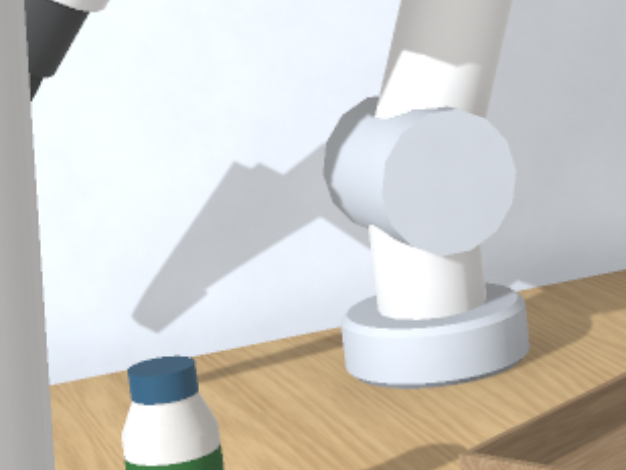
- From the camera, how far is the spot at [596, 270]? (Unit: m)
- 1.40 m.
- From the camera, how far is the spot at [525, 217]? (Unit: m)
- 1.38 m.
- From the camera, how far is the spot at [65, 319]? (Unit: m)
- 1.30 m.
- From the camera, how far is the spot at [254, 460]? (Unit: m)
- 1.11 m.
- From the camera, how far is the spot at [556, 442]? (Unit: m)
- 1.05 m.
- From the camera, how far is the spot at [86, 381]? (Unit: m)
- 1.30 m.
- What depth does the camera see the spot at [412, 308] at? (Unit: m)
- 1.21 m.
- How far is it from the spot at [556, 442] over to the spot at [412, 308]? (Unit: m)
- 0.19 m.
